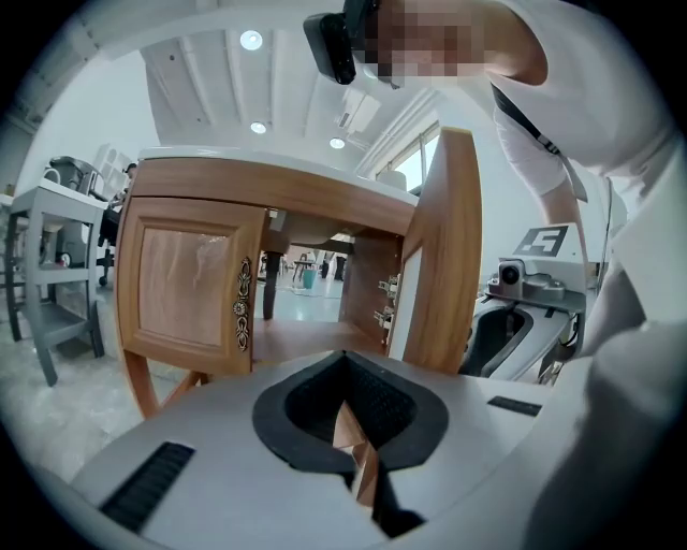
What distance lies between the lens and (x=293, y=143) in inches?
227.24

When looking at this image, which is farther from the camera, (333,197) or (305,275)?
(305,275)

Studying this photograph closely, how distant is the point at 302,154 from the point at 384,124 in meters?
3.642

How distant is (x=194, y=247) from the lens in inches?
7.62

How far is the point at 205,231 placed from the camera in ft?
0.649

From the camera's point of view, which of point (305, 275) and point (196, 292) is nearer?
point (196, 292)

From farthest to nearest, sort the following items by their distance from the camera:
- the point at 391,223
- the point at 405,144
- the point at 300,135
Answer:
the point at 300,135, the point at 405,144, the point at 391,223

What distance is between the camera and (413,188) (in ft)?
13.008

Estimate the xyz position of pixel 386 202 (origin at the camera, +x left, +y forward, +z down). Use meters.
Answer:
(-0.082, 0.297, -0.138)

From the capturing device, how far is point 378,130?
15.573ft

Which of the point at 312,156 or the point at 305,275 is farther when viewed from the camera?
the point at 312,156

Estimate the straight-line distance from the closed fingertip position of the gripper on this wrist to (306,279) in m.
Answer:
2.480

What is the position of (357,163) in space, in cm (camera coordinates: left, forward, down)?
(-61.6, 681.3, -518.5)

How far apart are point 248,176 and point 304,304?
1.451 meters

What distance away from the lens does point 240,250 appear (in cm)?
21.1

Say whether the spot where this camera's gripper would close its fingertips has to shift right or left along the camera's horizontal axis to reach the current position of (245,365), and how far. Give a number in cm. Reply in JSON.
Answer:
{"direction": "left", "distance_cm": 16.4}

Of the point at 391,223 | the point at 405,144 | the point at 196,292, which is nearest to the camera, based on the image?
the point at 196,292

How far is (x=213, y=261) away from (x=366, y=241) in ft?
1.364

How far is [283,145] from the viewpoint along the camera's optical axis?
566.5 cm

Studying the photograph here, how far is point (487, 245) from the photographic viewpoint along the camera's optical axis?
205.1 centimetres

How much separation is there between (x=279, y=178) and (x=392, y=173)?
0.289 meters

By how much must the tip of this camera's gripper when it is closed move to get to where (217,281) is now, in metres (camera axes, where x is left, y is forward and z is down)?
(0.197, 0.094, -0.040)

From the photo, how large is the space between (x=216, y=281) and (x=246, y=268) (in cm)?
5.4

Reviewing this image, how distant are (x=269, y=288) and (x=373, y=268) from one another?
286 millimetres

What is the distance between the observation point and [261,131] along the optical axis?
438.6 centimetres

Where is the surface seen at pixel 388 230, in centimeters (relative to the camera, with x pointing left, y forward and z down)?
(-8.2, 29.7, -8.1)
